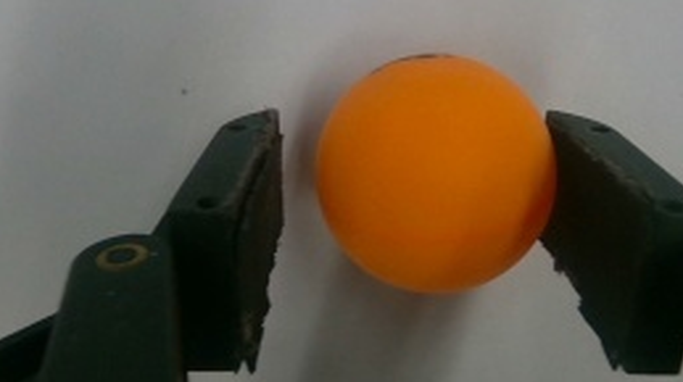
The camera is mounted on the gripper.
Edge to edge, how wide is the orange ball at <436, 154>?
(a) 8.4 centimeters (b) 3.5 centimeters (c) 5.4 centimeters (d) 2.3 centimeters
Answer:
(b)
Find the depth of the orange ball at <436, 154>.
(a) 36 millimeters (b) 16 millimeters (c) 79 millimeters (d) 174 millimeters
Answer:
(c)
